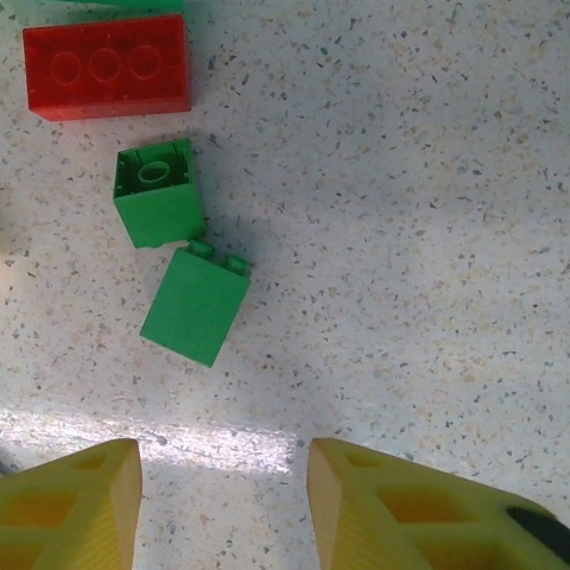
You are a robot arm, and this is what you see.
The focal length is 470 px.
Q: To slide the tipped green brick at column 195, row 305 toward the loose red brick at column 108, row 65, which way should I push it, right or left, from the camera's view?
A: left
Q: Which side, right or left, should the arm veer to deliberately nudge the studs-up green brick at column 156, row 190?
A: left
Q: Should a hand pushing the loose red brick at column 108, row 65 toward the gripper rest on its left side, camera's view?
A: yes
